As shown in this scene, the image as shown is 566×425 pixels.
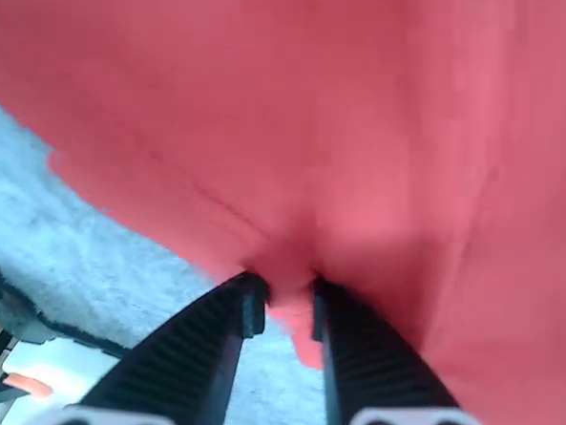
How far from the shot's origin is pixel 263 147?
95 millimetres

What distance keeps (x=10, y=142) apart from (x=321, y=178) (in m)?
0.080

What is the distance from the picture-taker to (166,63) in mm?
84

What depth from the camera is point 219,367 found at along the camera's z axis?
0.302 feet

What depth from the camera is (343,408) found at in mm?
80

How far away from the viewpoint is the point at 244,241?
11.8cm

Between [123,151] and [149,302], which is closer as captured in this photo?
[123,151]

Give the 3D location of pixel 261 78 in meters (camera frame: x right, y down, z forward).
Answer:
(-0.004, -0.026, 0.083)

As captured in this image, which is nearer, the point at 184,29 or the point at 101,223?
the point at 184,29

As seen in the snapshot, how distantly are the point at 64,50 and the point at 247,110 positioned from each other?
3.8 cm

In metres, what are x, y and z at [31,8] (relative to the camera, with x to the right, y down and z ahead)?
(-0.046, -0.038, 0.081)

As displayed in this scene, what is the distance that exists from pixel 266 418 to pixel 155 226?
151 millimetres

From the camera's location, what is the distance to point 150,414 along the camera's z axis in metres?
0.078

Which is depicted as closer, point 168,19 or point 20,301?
point 168,19

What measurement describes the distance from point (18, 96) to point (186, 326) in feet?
0.212

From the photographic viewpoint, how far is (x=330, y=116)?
0.284 feet

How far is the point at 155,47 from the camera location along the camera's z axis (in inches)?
3.21
